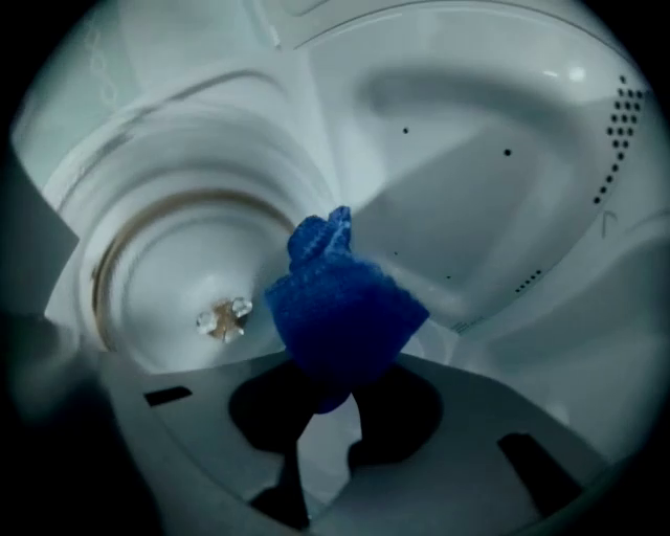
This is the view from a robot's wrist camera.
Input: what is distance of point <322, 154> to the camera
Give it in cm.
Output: Approximately 11.0 cm.
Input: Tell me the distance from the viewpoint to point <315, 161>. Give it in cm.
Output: It's roughly 11.0 cm from the lens.
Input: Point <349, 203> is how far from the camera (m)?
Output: Looks like 0.152 m.
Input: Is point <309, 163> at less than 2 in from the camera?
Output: No.
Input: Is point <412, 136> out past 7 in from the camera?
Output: No.
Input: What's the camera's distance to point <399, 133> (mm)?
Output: Somewhere near 85 mm.
